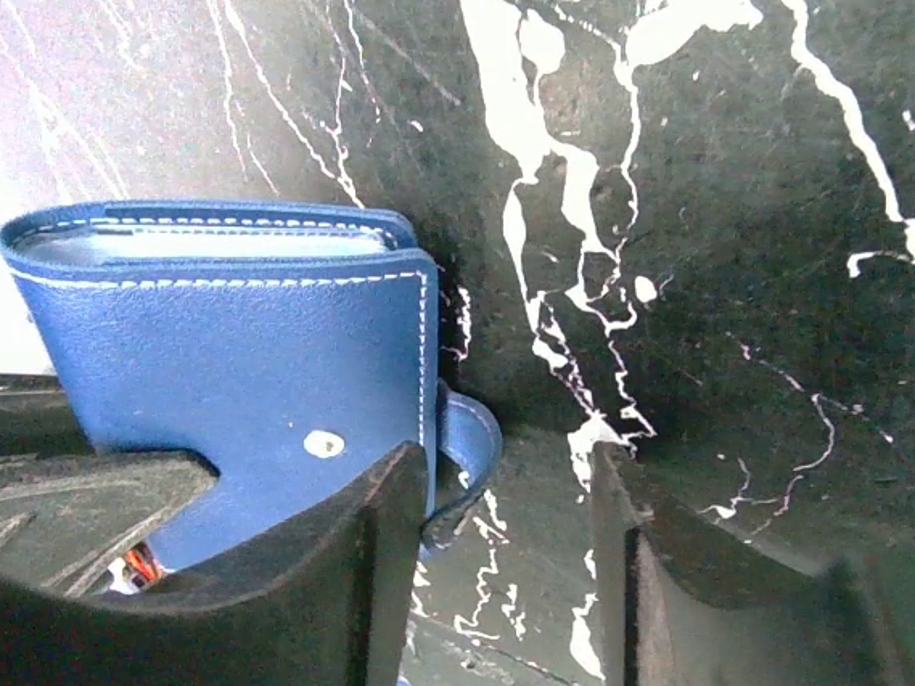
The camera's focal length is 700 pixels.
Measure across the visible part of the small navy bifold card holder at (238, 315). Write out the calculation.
Physical size: about 7.5 cm
Edges: (70, 397), (436, 331)
Size in the image = sqrt((436 - 70)^2 + (397 - 331)^2) = 372 px
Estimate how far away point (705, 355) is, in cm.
12.4
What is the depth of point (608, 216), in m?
0.118
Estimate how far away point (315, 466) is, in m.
0.161
